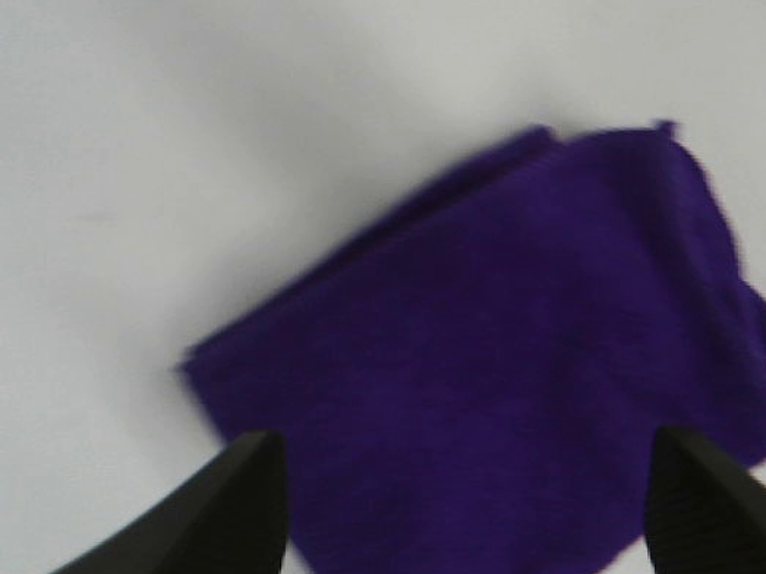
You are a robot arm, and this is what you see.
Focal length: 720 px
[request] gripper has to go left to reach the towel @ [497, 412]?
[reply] No.
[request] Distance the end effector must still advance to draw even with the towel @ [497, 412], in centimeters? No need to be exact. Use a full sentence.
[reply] The towel @ [497, 412] lies ahead of the gripper tips, along the gripper axis, by 11 cm.
